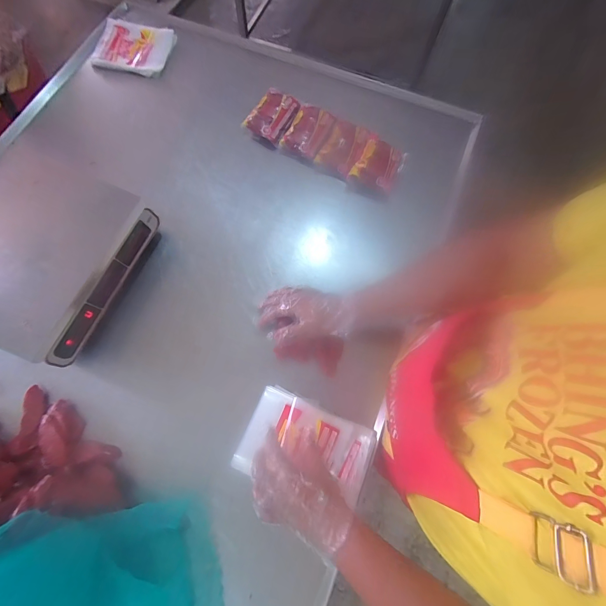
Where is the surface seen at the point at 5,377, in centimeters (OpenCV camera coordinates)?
(-58.7, 14.7, 61.2)

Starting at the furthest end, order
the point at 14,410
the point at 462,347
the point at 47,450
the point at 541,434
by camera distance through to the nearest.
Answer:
the point at 14,410 → the point at 47,450 → the point at 462,347 → the point at 541,434

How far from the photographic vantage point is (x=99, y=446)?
1.848 feet

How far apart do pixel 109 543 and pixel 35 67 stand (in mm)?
1436

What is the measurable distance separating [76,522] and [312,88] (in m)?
1.075

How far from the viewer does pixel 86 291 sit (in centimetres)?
58.2

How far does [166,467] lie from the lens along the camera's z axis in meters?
0.570

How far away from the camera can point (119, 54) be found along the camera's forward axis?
2.719ft

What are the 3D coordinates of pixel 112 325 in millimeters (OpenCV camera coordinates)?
(-390, 47, 636)

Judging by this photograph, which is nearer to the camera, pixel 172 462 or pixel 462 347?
pixel 462 347

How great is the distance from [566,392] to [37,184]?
874 millimetres

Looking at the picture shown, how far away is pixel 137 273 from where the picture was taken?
66.7cm

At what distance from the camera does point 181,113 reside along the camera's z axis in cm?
82.8

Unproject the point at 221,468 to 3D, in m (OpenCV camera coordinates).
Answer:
(-0.157, 0.316, 0.594)

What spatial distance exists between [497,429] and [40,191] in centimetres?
83.8

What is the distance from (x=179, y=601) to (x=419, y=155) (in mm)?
1155

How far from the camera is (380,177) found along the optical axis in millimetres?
702

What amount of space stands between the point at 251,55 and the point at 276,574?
1221mm

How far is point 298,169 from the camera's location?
0.750 m

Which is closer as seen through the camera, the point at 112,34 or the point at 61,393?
the point at 61,393

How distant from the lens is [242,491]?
1.908 ft

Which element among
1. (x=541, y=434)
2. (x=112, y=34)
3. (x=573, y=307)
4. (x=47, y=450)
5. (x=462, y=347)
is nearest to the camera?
(x=541, y=434)

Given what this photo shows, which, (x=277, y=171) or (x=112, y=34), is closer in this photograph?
(x=277, y=171)
